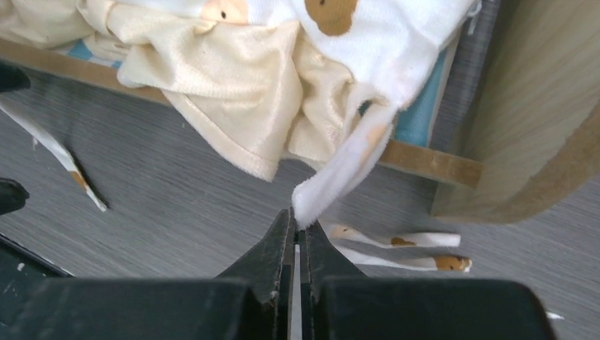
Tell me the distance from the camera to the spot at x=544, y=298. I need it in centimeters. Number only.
26.0
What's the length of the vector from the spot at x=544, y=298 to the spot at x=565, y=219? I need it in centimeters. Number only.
6.1
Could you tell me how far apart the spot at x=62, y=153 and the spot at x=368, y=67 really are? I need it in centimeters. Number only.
32.7
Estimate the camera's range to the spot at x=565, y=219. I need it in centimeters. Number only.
26.5
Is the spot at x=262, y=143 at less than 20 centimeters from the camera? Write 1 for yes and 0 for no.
1
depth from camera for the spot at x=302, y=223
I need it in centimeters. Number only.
12.7
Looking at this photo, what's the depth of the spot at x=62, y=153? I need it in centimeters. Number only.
35.2
